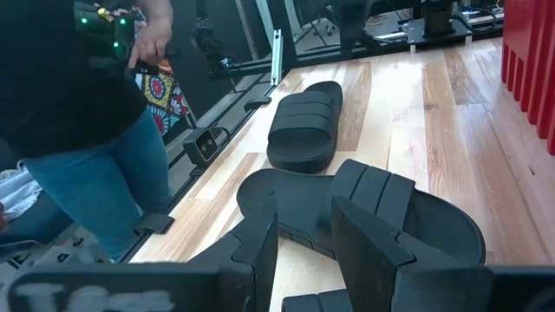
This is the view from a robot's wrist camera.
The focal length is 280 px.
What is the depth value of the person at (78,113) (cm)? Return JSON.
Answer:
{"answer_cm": 56.0}
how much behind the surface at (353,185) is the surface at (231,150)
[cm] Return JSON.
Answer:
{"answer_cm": 24.5}
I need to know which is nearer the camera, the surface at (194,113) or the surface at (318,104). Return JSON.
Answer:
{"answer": "surface at (318,104)"}
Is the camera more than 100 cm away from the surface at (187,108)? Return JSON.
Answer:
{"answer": true}
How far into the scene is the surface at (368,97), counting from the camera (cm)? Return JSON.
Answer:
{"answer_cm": 51.1}
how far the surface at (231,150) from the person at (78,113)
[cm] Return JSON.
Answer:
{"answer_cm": 33.6}
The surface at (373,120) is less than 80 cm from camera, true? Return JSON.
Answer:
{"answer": true}
